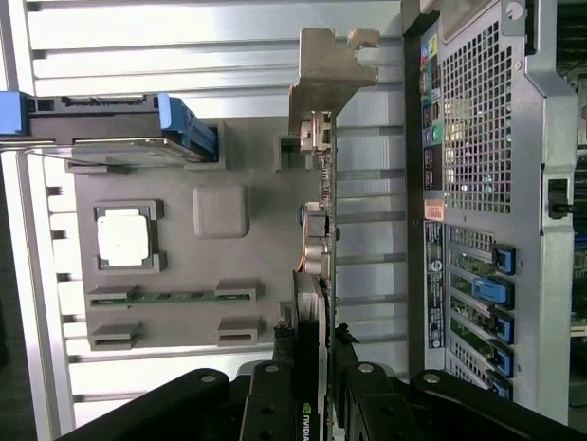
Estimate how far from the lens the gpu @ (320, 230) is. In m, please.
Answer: 0.150
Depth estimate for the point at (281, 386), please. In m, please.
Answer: 0.095
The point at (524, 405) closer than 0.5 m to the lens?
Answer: Yes.
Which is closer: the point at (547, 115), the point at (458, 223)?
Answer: point at (547, 115)
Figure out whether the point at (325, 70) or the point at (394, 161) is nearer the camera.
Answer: point at (325, 70)
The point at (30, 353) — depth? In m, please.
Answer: 0.351
